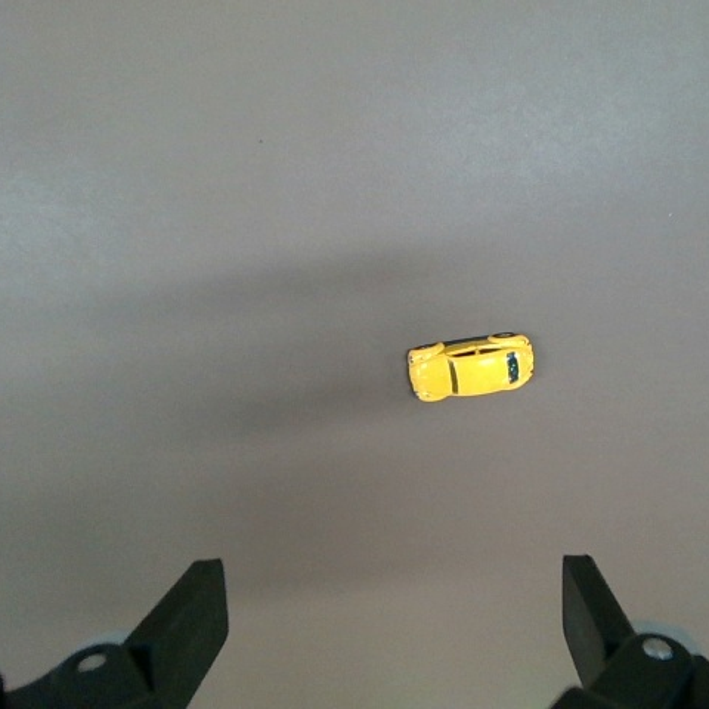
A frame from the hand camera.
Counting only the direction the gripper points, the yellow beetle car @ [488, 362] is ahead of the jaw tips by 31.5 cm.
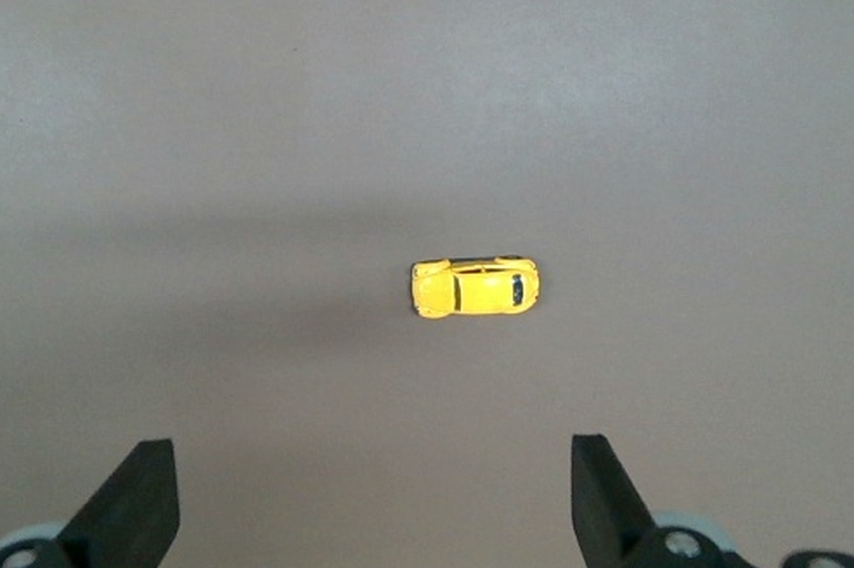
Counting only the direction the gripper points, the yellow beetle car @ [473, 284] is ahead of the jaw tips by 38.4 cm.
